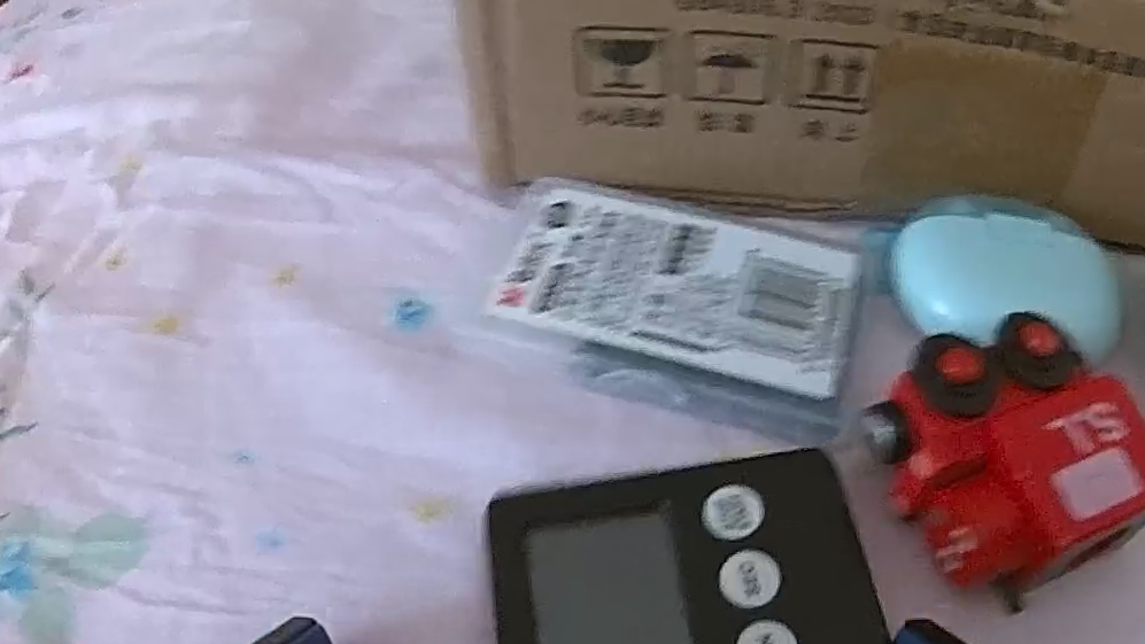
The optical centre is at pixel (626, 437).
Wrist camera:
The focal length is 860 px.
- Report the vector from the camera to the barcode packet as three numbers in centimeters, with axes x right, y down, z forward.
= (1.5, -2.6, 18.3)
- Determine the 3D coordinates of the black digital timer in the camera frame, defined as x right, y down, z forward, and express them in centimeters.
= (1.3, 2.9, 14.8)
